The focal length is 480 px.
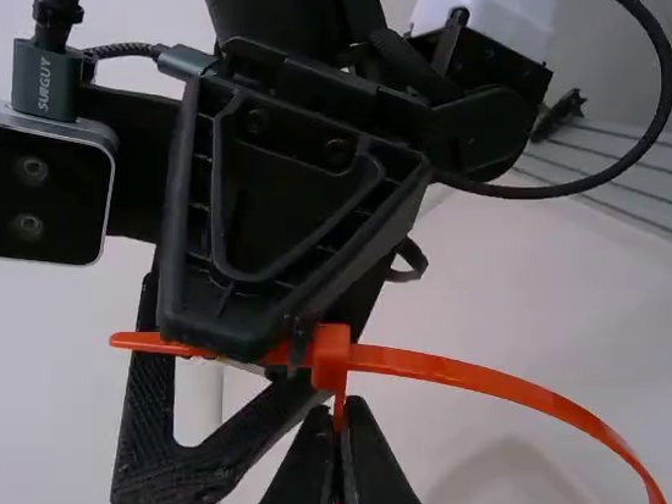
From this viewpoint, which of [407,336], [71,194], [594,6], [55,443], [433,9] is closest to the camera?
[71,194]

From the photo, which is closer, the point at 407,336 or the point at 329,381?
the point at 329,381

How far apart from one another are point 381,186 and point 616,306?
497mm

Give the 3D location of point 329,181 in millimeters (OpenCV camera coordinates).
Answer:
(-2, -18, 119)

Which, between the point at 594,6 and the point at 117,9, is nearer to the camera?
the point at 117,9

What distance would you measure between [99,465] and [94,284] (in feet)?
1.112

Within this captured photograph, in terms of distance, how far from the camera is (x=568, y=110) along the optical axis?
0.778 m

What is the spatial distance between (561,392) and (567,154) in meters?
0.395

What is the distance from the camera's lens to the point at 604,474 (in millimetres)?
396

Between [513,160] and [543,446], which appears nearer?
[513,160]

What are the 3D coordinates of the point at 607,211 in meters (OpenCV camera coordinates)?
(0.351, -0.052, 0.612)

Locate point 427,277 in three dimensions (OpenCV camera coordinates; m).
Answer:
(0.146, 0.041, 0.769)

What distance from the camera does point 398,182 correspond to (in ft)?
0.383

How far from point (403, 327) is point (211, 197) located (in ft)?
2.109

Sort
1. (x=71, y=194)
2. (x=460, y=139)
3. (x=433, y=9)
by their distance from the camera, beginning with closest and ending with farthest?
(x=71, y=194) < (x=460, y=139) < (x=433, y=9)

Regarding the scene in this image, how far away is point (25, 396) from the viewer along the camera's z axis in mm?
546

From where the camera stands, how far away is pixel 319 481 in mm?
63

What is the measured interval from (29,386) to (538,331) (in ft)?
1.972

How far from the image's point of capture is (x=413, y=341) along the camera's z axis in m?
0.674

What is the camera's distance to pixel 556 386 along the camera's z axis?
48.4 centimetres

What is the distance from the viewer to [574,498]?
39.5 centimetres

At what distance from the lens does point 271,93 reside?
0.139m

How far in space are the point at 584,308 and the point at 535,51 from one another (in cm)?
39.2
